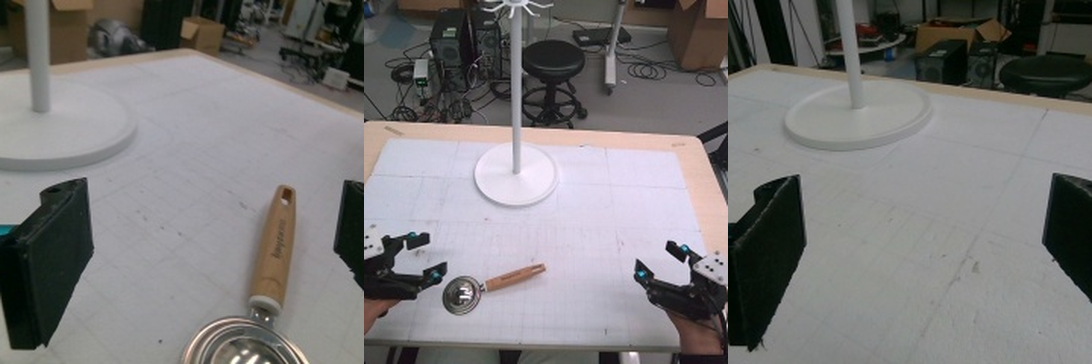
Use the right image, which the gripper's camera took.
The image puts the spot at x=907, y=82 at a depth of 56.9 cm.
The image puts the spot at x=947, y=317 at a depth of 21.1 cm.
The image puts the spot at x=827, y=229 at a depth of 28.0 cm.
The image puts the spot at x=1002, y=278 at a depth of 23.4 cm.
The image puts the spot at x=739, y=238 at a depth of 6.4 cm.
